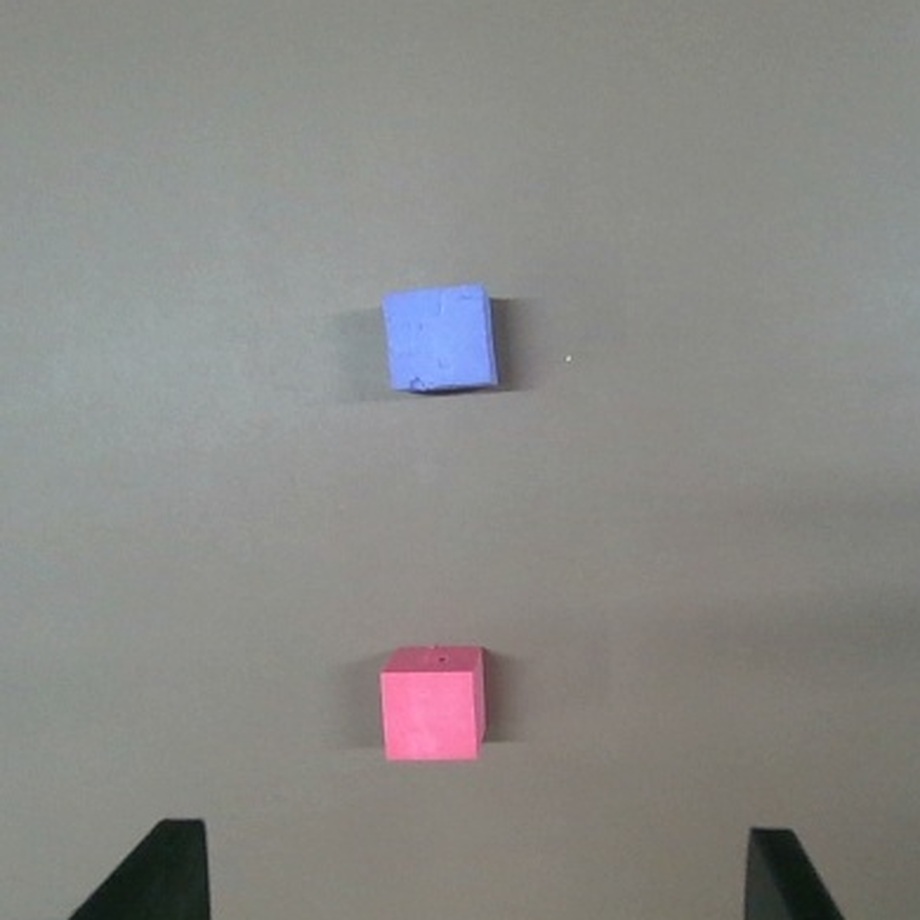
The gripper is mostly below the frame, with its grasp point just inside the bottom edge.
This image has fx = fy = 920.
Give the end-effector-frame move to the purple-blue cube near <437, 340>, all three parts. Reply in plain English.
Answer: The end effector reaches the purple-blue cube near <437, 340> with its fingertips after moving 50 millimetres to the left, 145 millimetres up and 407 millimetres forward.
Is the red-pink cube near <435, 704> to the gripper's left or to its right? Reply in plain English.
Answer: Relative to the end effector, the red-pink cube near <435, 704> falls on the left.
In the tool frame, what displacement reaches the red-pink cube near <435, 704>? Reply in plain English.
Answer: Using the gripper's own axes, the move from the fingertips to the red-pink cube near <435, 704> is 55 millimetres to the left, 85 millimetres down and 421 millimetres forward.
